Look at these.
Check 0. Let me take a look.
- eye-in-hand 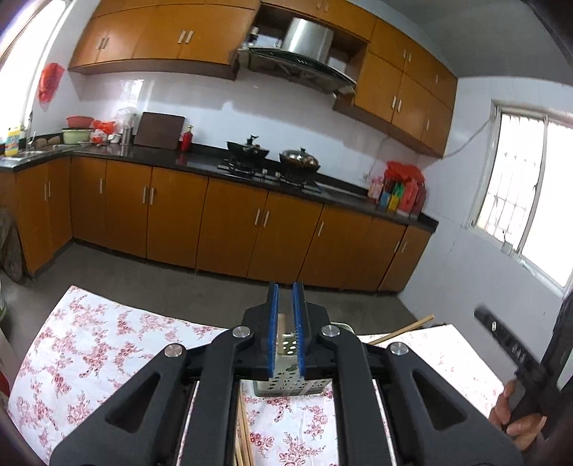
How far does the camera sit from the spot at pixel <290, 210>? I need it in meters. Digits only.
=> 1.43
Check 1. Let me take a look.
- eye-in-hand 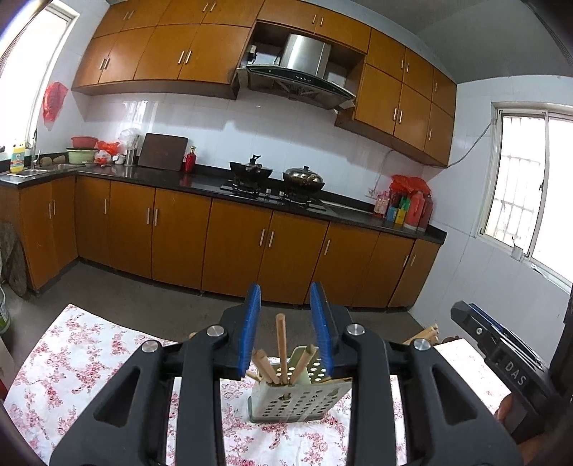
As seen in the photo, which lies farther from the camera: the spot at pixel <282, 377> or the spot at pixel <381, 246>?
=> spot at pixel <381, 246>
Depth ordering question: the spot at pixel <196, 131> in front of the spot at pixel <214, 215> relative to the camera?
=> No.
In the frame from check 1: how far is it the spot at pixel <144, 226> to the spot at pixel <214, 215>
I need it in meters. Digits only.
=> 0.50
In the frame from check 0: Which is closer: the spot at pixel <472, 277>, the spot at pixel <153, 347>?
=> spot at pixel <153, 347>
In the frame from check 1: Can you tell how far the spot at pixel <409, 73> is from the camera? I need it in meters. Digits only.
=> 1.33
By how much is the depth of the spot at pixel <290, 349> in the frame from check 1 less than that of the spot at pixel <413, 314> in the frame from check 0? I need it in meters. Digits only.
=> 0.57
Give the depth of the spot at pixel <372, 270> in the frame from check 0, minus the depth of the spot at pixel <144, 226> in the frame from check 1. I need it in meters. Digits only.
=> 0.53
